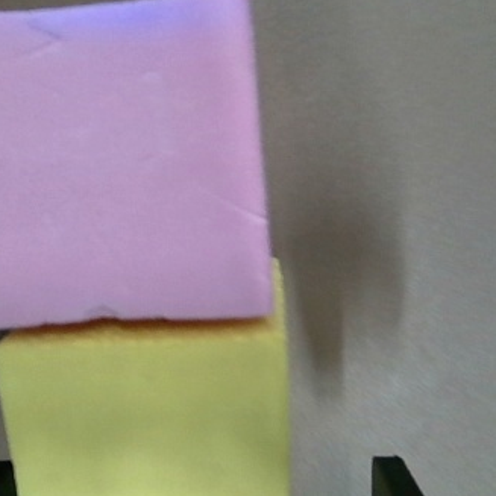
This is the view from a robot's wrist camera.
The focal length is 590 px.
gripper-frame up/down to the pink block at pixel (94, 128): 8.8 cm up
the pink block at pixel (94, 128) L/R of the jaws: Left
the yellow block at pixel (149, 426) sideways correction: 0.7 cm to the left
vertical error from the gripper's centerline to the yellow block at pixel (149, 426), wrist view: 3.2 cm up
